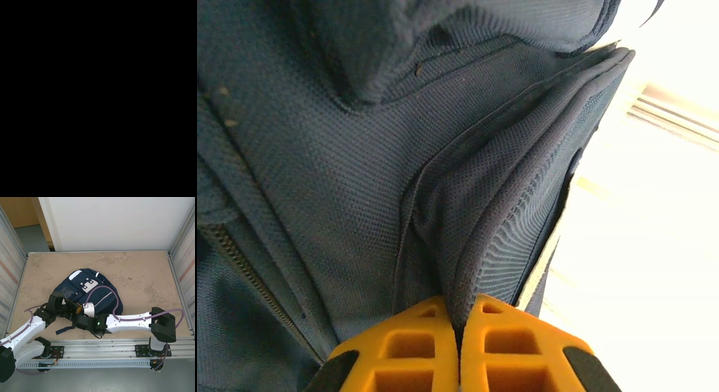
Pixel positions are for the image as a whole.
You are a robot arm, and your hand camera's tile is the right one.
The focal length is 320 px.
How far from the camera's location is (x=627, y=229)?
0.728 m

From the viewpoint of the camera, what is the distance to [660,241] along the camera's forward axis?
70.0 centimetres

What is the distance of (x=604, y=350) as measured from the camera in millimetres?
674

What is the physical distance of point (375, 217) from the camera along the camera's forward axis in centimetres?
8.2

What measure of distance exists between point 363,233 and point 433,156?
0.029 meters

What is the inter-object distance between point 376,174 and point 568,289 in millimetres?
747

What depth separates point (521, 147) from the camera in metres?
0.093

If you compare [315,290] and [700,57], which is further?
[700,57]

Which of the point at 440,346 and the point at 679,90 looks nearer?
the point at 440,346

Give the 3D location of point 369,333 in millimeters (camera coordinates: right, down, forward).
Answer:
(-19, 31, 70)

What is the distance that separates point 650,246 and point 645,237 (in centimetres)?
2.1

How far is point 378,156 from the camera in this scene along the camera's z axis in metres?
0.076

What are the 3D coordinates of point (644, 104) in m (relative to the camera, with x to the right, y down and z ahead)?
(0.478, -0.226, 0.794)

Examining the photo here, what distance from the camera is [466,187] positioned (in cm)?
8.6

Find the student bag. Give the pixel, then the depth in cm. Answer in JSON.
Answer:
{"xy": [361, 163], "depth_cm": 7.3}

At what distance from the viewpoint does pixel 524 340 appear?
0.232 feet

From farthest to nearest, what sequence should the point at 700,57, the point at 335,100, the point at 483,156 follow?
the point at 700,57 > the point at 483,156 > the point at 335,100

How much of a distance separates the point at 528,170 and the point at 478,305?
0.039m
